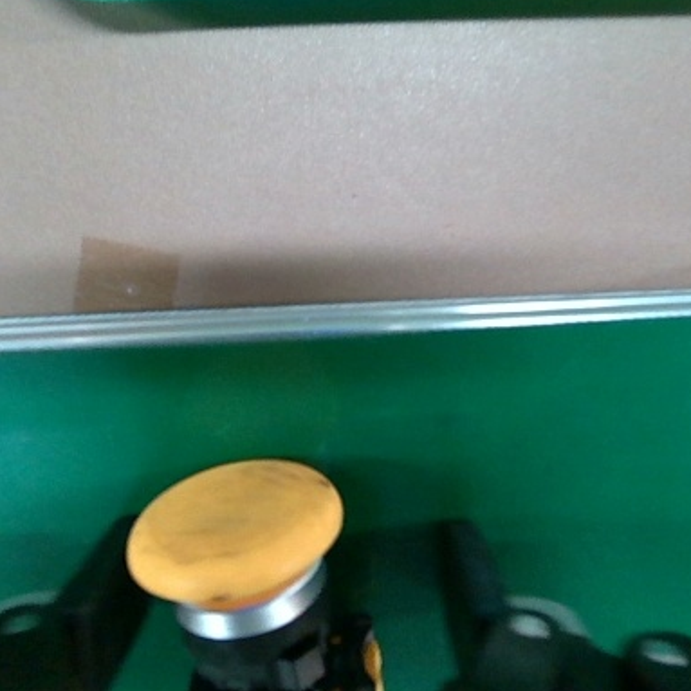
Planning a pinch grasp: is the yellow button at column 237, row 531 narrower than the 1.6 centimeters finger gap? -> Nope
